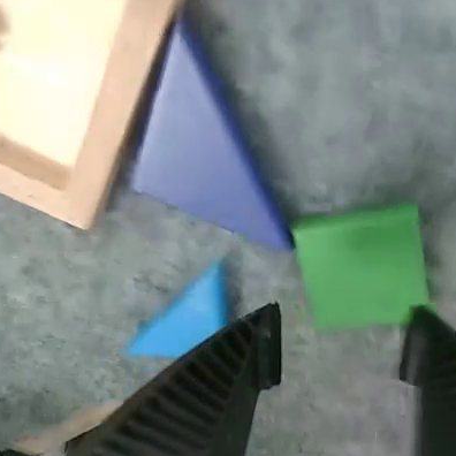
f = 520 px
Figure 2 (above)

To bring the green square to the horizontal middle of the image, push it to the left.
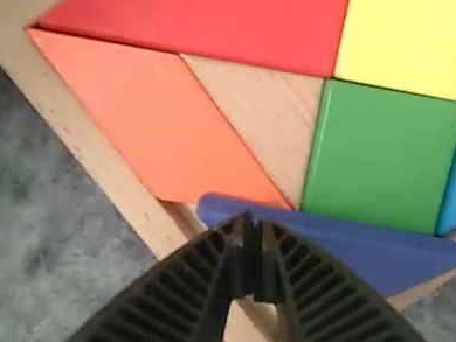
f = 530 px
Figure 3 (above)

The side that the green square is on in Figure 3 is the right.
